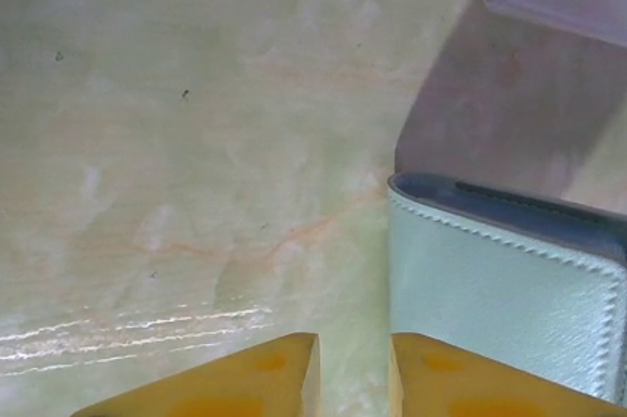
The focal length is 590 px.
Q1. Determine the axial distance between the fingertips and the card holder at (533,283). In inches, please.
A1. 1.7 inches

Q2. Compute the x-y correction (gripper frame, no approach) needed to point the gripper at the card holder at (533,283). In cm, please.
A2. right: 4.6 centimetres, down: 3.1 centimetres

